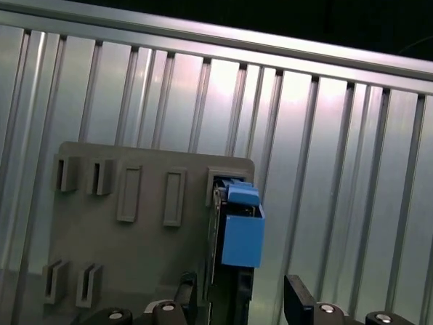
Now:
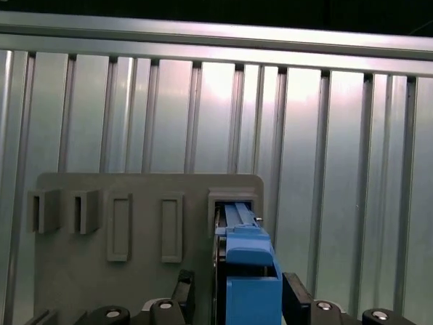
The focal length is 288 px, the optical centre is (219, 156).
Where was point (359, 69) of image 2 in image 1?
[344, 78]
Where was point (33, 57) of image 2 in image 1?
[64, 40]
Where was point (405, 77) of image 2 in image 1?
[381, 88]
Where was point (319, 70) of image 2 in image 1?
[310, 76]
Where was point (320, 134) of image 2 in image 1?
[305, 130]
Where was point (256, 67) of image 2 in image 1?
[257, 67]
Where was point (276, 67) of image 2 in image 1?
[274, 70]
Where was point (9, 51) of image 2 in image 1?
[43, 33]
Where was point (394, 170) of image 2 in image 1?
[364, 166]
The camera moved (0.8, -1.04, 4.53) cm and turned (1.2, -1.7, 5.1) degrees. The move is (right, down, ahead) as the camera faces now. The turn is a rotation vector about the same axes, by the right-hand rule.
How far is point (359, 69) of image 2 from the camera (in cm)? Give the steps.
Same point in image 1: (344, 78)
Lens distortion: small
Without the rotation = (344, 78) rotated by (-1.2, 1.7, -5.1) degrees = (346, 72)
Shift in x = 346 - 359 = -13 px
Pixels from centre = 346 - 219 = 127 px
Depth = (focal length * move right - pixels from centre * move ahead) / shift = (288 * 0.8 - 127 * 4.53) / (-13) = (230.4 - 575.31) / (-13) = -344.91 / (-13) = 26.5 cm
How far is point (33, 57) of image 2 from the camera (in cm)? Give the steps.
Same point in image 1: (64, 40)
Lens distortion: small
Without the rotation = (64, 40) rotated by (-1.2, 1.7, -5.1) degrees = (67, 62)
Shift in x = 67 - 33 = 34 px
Pixels from centre = 67 - 219 = -152 px
Depth = (focal length * move right - pixels from centre * move ahead) / shift = (288 * 0.8 - (-152) * 4.53) / 34 = (230.4 - (-688.56)) / 34 = 918.96 / 34 = 27.0 cm
